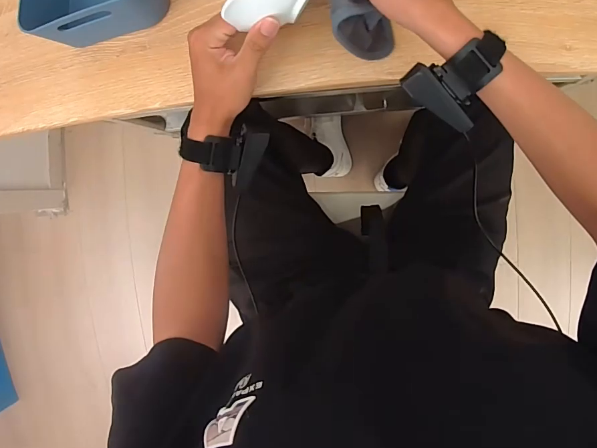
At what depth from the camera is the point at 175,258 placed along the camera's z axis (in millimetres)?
394

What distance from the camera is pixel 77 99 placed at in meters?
0.441

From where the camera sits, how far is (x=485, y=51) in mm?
269

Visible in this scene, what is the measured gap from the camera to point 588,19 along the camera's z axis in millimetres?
368

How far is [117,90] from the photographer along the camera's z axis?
1.427 ft

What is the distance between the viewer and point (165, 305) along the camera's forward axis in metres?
0.398

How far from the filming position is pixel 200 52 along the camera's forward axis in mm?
346

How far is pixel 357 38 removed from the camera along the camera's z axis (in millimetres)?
364
